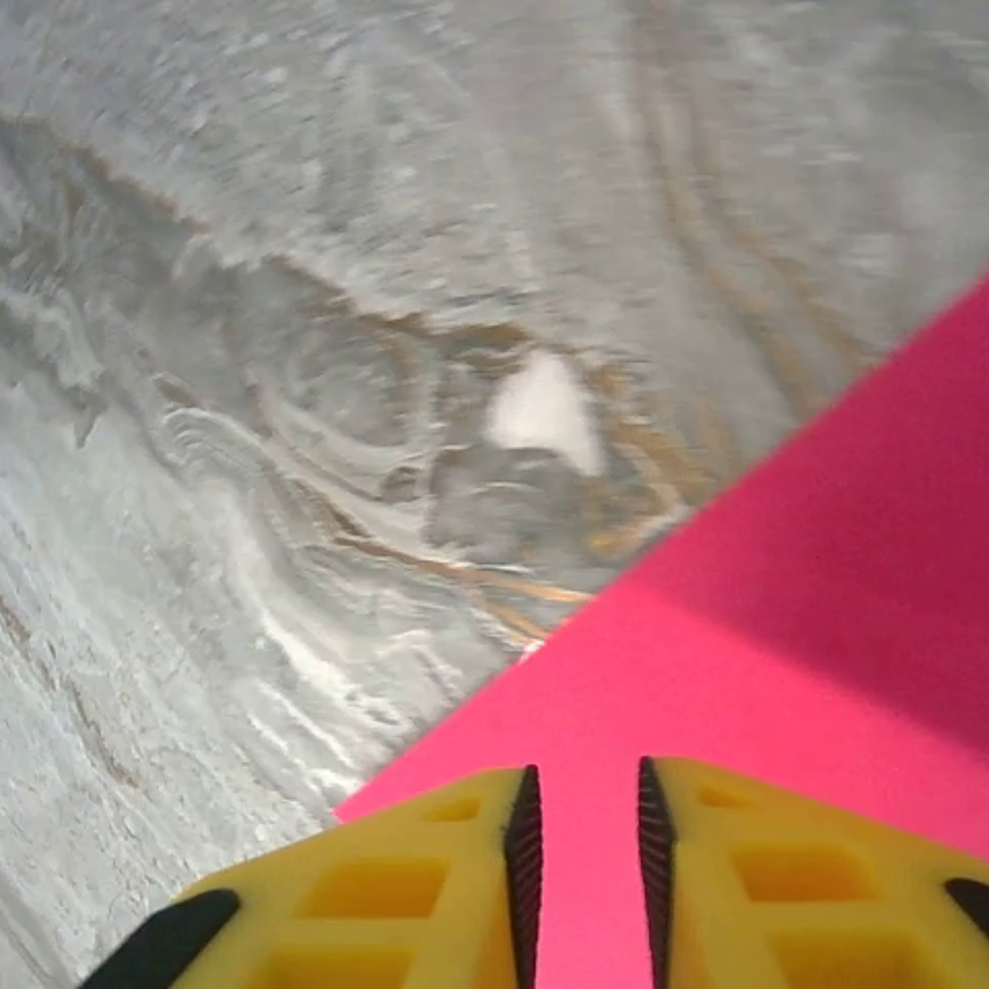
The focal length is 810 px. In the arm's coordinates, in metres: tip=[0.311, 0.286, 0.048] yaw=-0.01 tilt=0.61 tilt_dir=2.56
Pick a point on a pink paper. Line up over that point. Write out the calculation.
Pink paper: at (950, 623)
Where the gripper would land: (701, 701)
Offset right in the picture ~ 0.035 m
Offset up in the picture ~ 0.016 m
Picture right, in the arm's axes = (cos(yaw), sin(yaw)) = (cos(-0.01), sin(-0.01)) = (1.000, -0.010)
Picture up, in the arm's axes = (-sin(yaw), cos(yaw)) = (0.010, 1.000)
Move = offset right * picture right + offset up * picture up = 0.035 * (1.000, -0.010) + 0.016 * (0.010, 1.000) = (0.035, 0.016) m
Target = tip + move = (0.311, 0.286) + (0.035, 0.016) = (0.346, 0.302) m
Length of the move = sqrt(0.035**2 + 0.016**2) = 0.038 m
Already lined up (within 0.02 m)? 0.038 >= 0.02, so no
